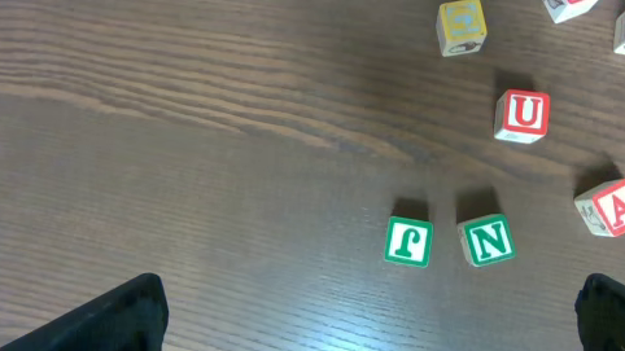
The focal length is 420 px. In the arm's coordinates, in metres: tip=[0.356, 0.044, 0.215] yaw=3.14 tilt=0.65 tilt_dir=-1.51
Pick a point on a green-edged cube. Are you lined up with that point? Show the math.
Green-edged cube: pixel (409, 232)
Going straight down, the gripper lands at: (380, 253)
Gap right in the picture ≈ 0.020 m
Gap up in the picture ≈ 0.016 m
Picture right, in the arm's axes = (cos(yaw), sin(yaw)) = (cos(3.14), sin(3.14)) = (-1.000, 0.002)
Picture up, in the arm's axes = (-sin(yaw), cos(yaw)) = (-0.002, -1.000)
Move = gap right · picture right + gap up · picture up = 0.020 · (-1.000, 0.002) + 0.016 · (-0.002, -1.000) = (-0.020, -0.016) m
Goal = tip + move = (0.356, 0.044) + (-0.020, -0.016) = (0.336, 0.028) m
Length of the move = √((-0.020)² + (-0.016)²) = 0.026 m
Lined up (within 0.02 m)? 0.026 ≥ 0.02, so no
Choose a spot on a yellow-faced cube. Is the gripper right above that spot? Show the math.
Yellow-faced cube: pixel (460, 21)
Going straight down, the gripper lands at: (380, 253)
Gap right in the picture ≈ 0.060 m
Gap up in the picture ≈ 0.169 m
Picture right, in the arm's axes = (cos(yaw), sin(yaw)) = (cos(3.14), sin(3.14)) = (-1.000, 0.002)
Picture up, in the arm's axes = (-sin(yaw), cos(yaw)) = (-0.002, -1.000)
Move = gap right · picture right + gap up · picture up = 0.060 · (-1.000, 0.002) + 0.169 · (-0.002, -1.000) = (-0.060, -0.169) m
Goal = tip + move = (0.356, 0.044) + (-0.060, -0.169) = (0.296, -0.125) m
Length of the move = √((-0.060)² + (-0.169)²) = 0.179 m
Lined up (within 0.02 m)? 0.179 ≥ 0.02, so no
